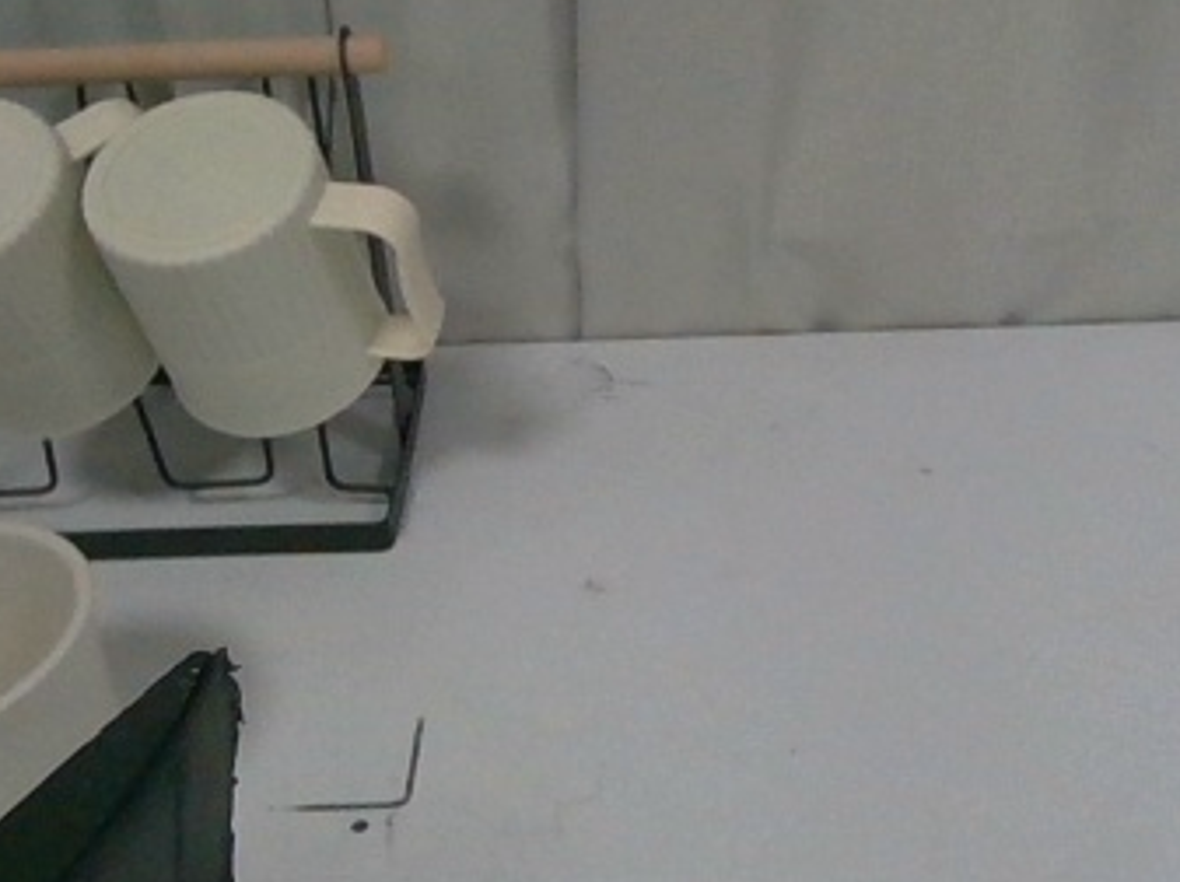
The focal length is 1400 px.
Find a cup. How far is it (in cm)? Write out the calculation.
Pixel: (225, 225)
Opposite edges: (182, 98), (351, 401)
Size in the image = √((351 - 182)² + (401 - 98)²) = 347 px
True size ≈ 11.5 cm
Depth = focal length · true size / size in the image = 1400 · 11.5 / 347 = 46.4 cm
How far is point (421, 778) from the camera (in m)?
0.429
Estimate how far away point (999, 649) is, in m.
0.475
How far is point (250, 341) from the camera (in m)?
0.448
